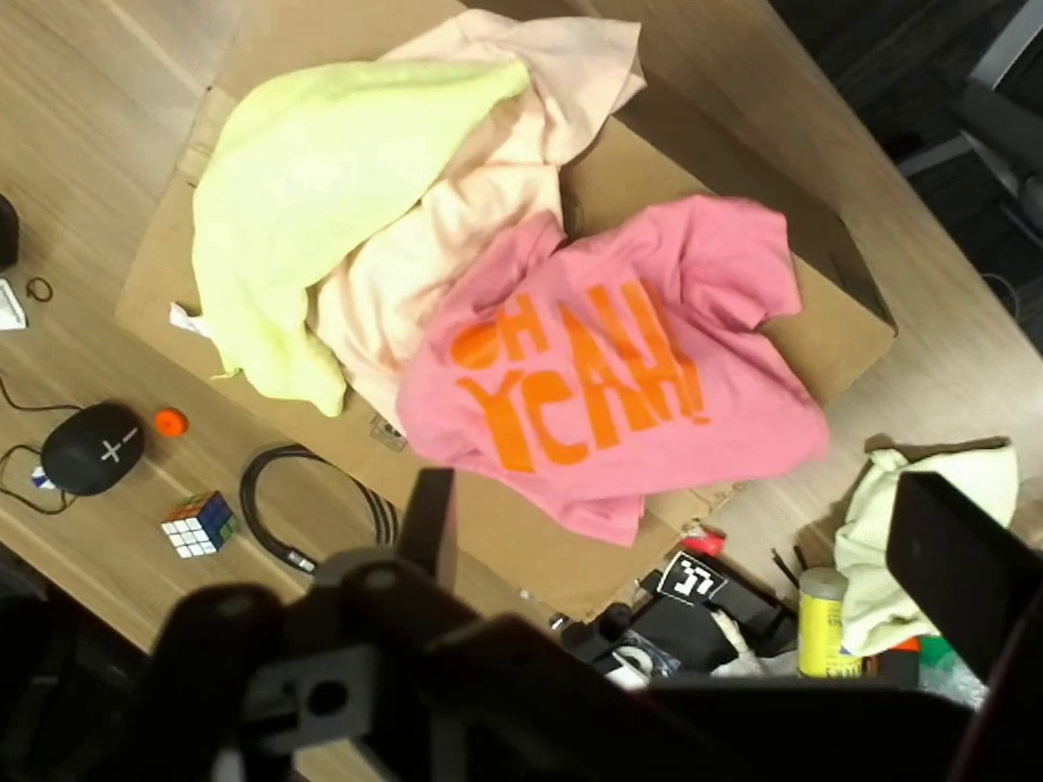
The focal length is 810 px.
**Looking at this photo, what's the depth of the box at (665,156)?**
That's 50 cm.

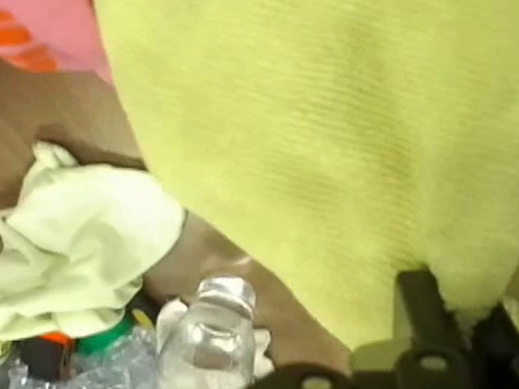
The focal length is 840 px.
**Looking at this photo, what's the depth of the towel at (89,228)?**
That's 80 cm.

